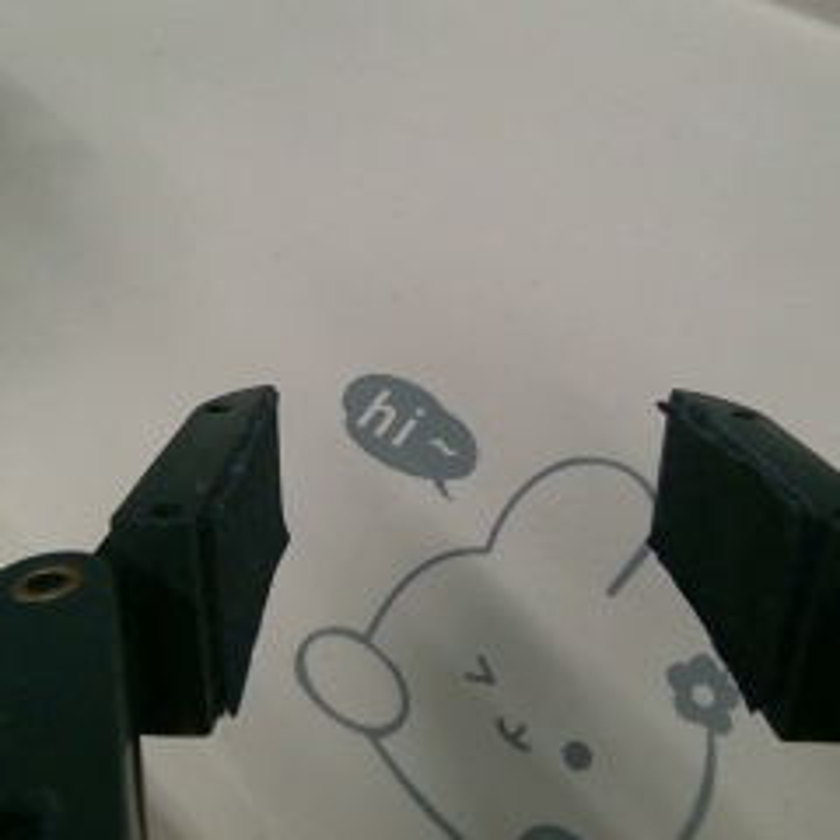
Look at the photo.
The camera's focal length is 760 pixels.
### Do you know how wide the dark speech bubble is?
1.7cm

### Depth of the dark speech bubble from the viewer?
15.6cm

